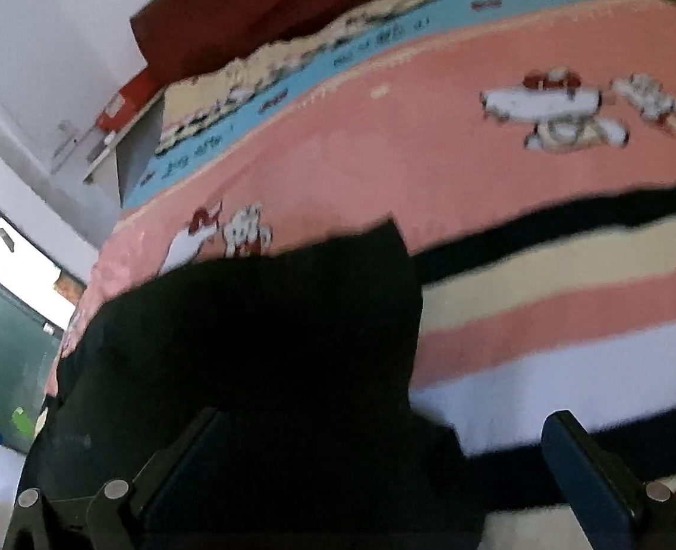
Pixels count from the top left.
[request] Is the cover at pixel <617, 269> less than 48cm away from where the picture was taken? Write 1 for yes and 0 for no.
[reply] 1
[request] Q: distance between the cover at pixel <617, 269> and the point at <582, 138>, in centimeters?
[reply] 16.7cm
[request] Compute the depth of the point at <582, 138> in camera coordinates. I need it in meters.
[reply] 0.290m
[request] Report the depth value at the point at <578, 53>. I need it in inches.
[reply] 15.0in
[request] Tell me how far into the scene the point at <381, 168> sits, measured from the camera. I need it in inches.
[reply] 16.2in
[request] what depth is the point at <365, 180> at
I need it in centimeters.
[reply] 41.3cm
